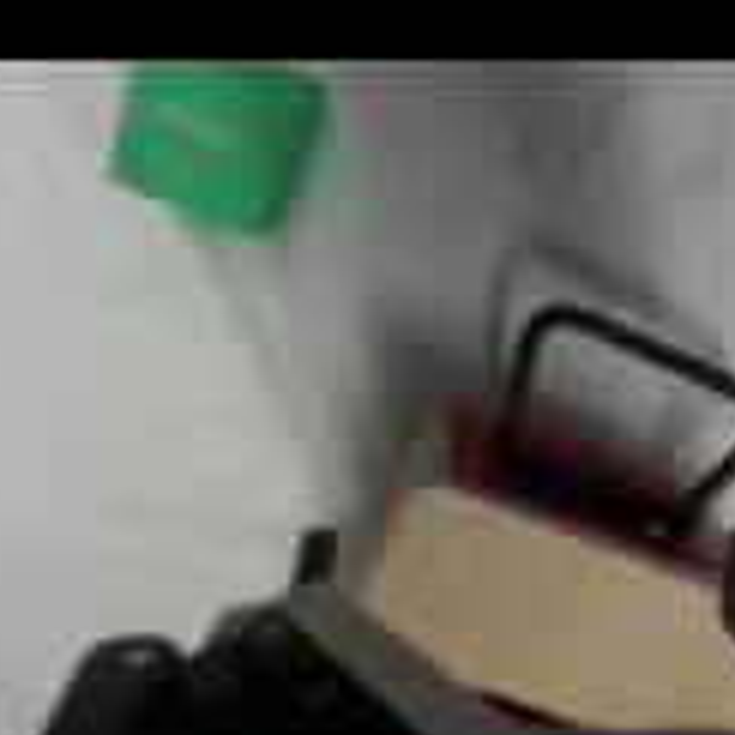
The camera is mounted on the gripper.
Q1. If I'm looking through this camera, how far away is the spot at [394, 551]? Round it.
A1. about 23 cm

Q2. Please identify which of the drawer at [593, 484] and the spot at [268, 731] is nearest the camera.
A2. the spot at [268, 731]

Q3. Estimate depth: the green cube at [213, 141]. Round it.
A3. about 26 cm

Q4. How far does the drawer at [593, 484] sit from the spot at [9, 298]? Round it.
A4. about 26 cm

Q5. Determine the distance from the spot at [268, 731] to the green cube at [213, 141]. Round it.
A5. about 21 cm

